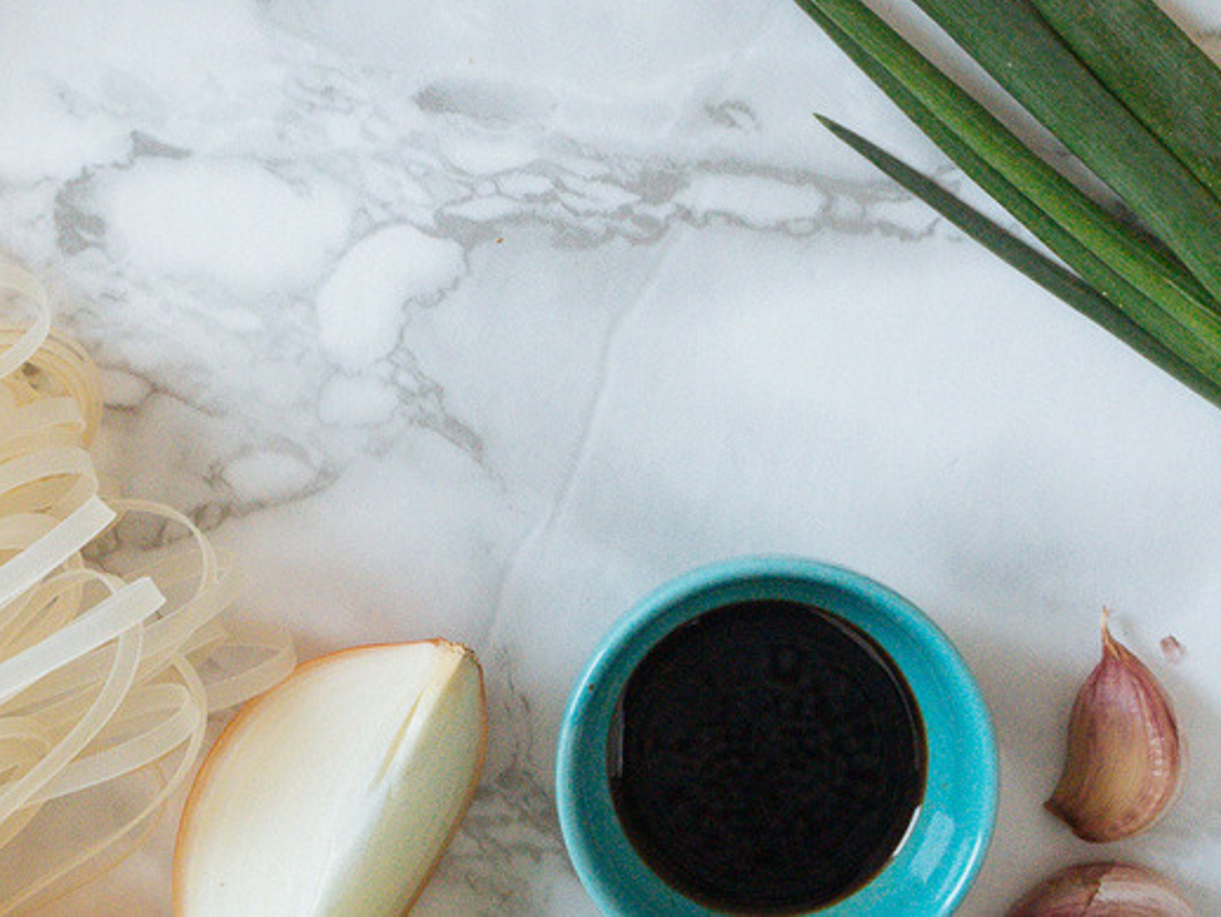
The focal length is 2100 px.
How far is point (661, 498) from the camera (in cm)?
32.8
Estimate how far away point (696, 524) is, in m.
0.328
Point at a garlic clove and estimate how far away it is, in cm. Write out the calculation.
Pixel: (1118, 750)
Endpoints: (1106, 842), (1109, 616)
Size in pixels = √((1109 − 1106)² + (842 − 616)²) = 226 px
True size ≈ 3.4 cm
Distance = focal length × true size / size in pixels = 2100 × 3.4 / 226 = 31.6 cm
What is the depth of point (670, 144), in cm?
32.6
